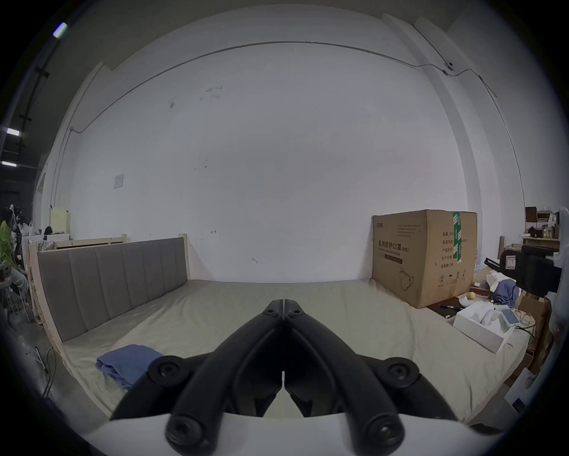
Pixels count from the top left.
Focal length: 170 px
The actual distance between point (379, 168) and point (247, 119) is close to 1.19 m.
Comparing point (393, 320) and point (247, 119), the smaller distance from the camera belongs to point (393, 320).
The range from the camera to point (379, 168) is 1.19 m.
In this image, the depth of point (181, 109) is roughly 1.25 m.
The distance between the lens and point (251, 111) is 1.23 m.
